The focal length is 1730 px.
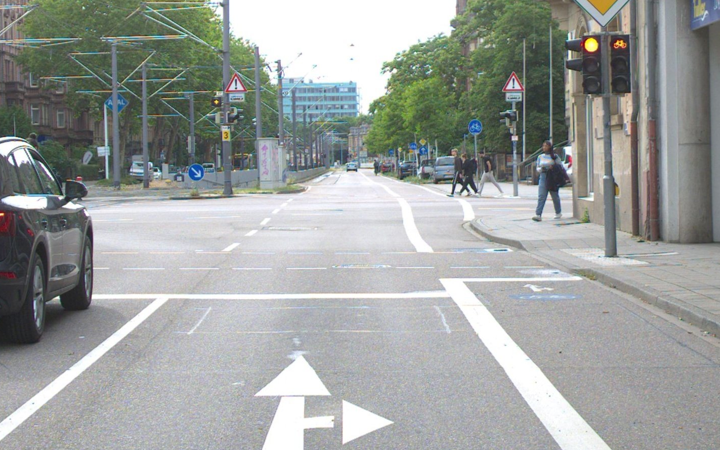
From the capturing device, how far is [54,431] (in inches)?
377

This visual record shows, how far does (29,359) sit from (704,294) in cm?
701

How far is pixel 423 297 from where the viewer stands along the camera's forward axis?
17.7 metres

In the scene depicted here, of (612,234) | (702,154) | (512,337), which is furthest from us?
(612,234)

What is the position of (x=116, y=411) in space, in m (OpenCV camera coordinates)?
(-1.45, 1.10, 10.32)

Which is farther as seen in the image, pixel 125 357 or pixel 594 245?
pixel 594 245

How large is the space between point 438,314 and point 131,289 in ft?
14.4

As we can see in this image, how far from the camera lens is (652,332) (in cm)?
1437

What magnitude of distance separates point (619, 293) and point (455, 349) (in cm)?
485

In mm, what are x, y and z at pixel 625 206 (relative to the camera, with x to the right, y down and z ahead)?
(4674, -316, 30509)

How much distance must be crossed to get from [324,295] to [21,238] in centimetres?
530

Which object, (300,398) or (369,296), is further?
(369,296)

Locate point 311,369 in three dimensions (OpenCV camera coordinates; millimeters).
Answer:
(-342, 1008, 12220)

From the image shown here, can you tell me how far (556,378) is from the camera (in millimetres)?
11687

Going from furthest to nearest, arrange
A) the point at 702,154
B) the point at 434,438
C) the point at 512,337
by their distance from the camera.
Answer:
the point at 702,154 → the point at 512,337 → the point at 434,438

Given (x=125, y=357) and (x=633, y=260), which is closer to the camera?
(x=125, y=357)

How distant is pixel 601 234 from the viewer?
28498 mm

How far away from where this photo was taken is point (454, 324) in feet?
49.9

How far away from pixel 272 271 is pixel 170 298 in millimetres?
4044

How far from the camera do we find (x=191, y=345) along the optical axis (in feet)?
45.0

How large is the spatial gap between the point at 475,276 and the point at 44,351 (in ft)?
26.4

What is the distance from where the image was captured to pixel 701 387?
36.6 feet

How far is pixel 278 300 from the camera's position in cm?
1755
